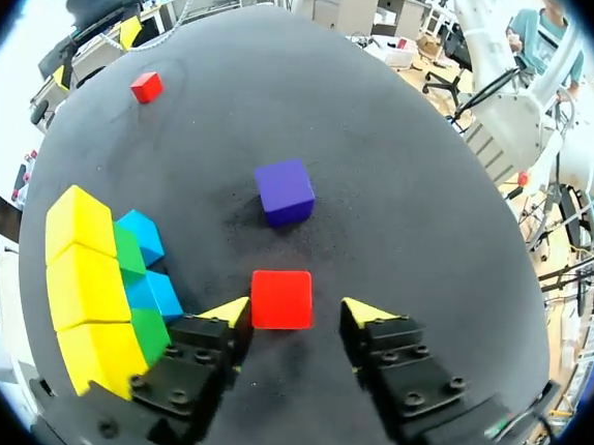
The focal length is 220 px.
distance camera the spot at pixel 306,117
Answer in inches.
7.4 in from the camera.
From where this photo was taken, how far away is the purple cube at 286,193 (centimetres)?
Looks like 12.5 cm.
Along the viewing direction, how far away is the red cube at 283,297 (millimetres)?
Roughly 105 mm from the viewpoint.
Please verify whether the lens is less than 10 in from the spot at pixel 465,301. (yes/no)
Yes.
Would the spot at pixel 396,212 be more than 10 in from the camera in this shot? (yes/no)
No.
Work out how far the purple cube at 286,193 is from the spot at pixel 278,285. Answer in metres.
Straight line: 0.052 m.
